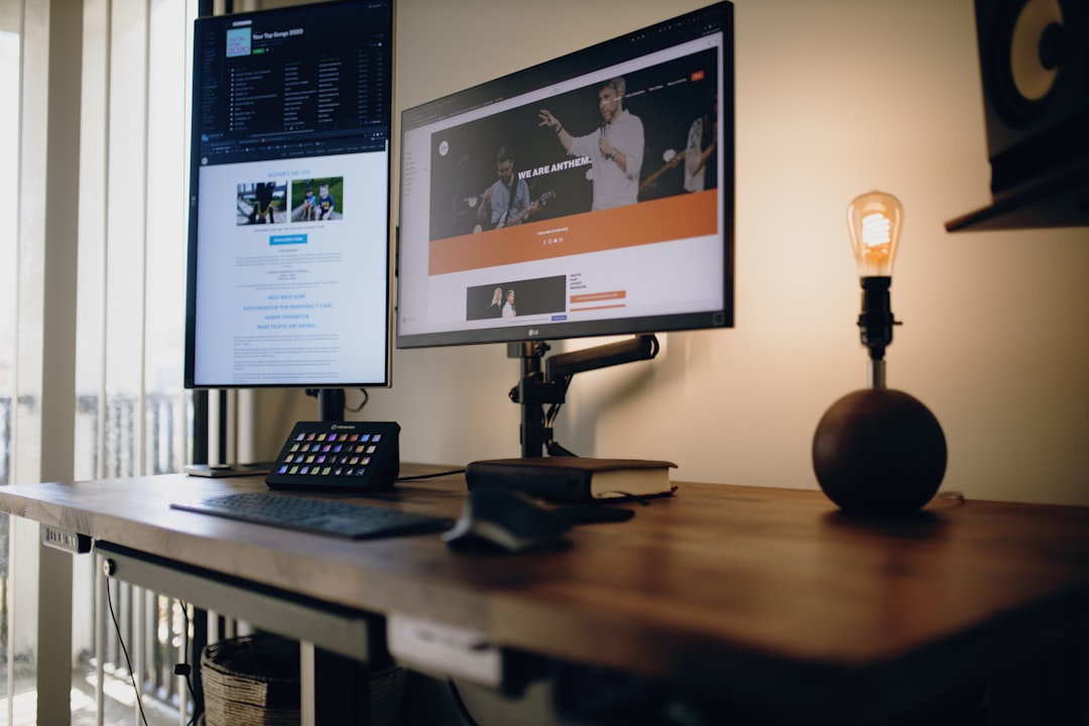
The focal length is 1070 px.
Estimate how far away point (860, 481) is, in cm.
107.8
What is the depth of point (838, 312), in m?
1.379
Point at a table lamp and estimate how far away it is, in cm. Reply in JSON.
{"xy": [878, 415], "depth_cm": 108.7}
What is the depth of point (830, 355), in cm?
138.3
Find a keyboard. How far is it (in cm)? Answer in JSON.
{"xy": [318, 516], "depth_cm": 103.8}
